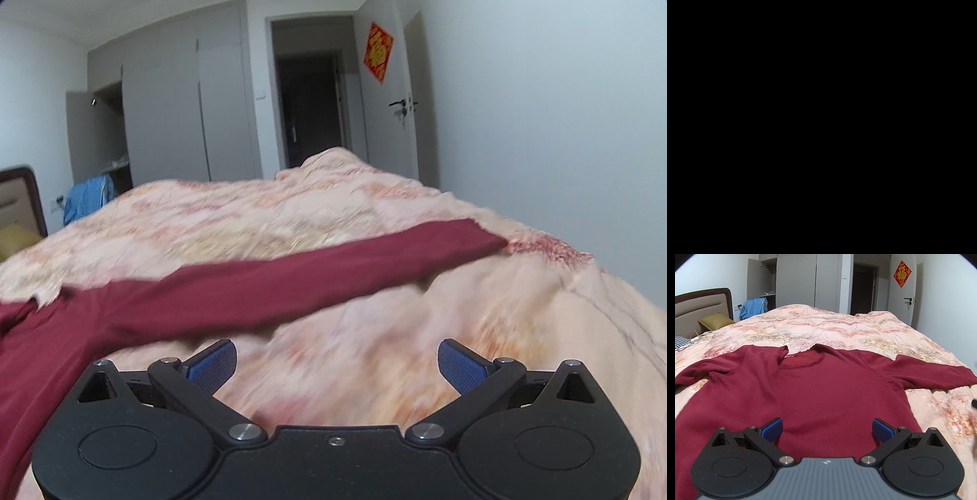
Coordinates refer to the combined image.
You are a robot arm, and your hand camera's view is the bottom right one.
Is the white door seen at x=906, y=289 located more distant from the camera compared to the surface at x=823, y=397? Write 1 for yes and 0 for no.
1

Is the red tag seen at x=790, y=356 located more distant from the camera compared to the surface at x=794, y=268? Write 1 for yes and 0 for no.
0

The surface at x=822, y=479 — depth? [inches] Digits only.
2.0

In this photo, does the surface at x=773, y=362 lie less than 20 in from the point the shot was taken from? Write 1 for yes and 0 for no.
1

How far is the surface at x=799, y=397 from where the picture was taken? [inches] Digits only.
8.1

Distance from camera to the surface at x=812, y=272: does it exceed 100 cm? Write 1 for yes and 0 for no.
1

